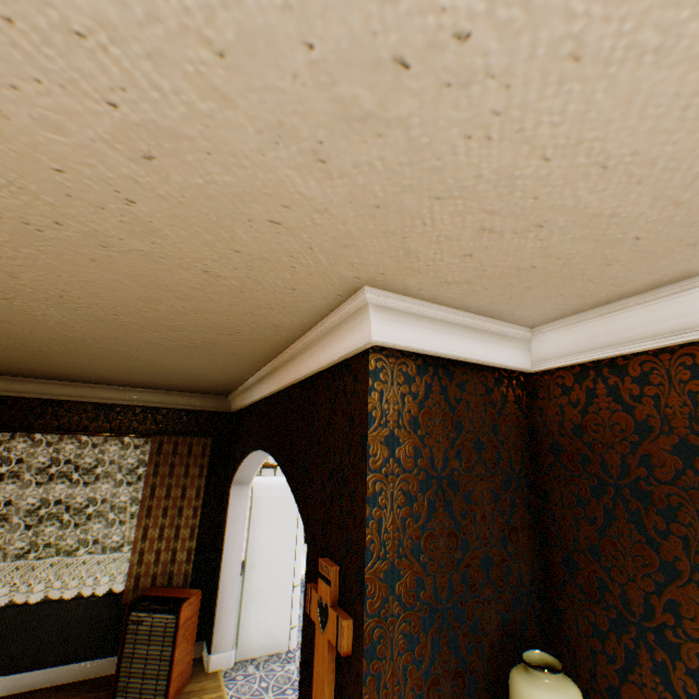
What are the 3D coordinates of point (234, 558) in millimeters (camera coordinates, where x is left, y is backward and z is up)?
(1455, -4414, -2642)

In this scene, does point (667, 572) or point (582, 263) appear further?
point (667, 572)

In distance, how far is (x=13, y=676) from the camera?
3.62 m

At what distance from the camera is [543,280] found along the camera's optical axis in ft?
4.59

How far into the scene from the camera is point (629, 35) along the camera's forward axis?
58 cm

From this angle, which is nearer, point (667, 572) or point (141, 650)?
point (667, 572)

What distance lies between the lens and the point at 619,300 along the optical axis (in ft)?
5.08

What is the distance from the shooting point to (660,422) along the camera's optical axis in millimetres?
1455

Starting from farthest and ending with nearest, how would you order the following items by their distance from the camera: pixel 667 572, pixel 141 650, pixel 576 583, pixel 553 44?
pixel 141 650 > pixel 576 583 > pixel 667 572 > pixel 553 44

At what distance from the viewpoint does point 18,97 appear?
726 mm

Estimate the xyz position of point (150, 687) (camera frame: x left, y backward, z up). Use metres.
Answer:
(2.00, -3.50, -3.39)

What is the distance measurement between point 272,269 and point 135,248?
1.61 ft

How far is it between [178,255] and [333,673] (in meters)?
1.82

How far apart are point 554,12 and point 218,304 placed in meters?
1.58

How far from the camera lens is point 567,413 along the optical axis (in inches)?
71.1

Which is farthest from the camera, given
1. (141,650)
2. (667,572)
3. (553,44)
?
(141,650)

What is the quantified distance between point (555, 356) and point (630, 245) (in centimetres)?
83

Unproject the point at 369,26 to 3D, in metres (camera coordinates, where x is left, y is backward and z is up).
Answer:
(-0.03, -0.58, 0.54)

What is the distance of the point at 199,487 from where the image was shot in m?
4.65

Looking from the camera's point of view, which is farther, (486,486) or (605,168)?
(486,486)

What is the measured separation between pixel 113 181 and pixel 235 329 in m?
1.22

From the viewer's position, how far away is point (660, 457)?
1.44 meters

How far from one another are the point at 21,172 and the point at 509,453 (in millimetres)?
2236
